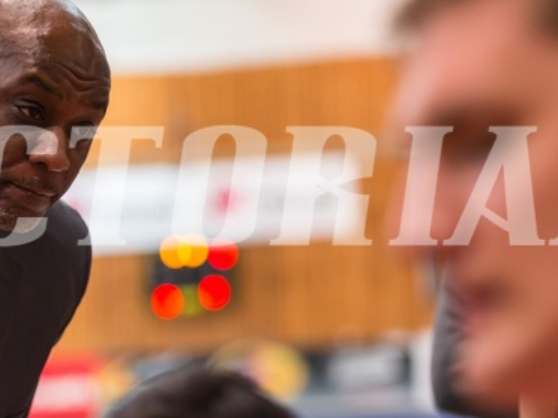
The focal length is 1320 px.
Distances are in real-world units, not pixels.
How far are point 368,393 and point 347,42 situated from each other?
3.03m

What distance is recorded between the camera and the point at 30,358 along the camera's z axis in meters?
2.65

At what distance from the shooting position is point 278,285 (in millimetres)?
11308

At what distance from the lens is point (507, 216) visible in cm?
68

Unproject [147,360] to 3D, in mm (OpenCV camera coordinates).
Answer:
(-1095, 1264, 11003)

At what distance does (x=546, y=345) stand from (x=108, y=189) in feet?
34.9

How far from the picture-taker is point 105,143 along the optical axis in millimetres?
11890

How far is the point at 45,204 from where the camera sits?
243 centimetres

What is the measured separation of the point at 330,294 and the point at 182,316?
128 centimetres

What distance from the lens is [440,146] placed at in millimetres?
712

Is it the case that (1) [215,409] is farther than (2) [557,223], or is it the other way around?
(1) [215,409]

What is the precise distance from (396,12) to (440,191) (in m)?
0.12

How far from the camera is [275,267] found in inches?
446

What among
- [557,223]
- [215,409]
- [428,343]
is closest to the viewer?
[557,223]

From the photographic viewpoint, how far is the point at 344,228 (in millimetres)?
11185

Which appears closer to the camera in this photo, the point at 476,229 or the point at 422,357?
the point at 476,229

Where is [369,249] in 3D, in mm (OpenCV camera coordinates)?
(763, 341, 11181)

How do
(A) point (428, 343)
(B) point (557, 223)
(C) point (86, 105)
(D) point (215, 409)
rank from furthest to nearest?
(A) point (428, 343)
(C) point (86, 105)
(D) point (215, 409)
(B) point (557, 223)

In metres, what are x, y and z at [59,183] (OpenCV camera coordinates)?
(-0.40, -0.05, 2.40)

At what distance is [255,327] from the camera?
11218mm

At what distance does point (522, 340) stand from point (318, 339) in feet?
34.8

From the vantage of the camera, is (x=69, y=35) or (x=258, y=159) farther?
(x=258, y=159)

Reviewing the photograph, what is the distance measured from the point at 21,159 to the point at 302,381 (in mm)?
8709
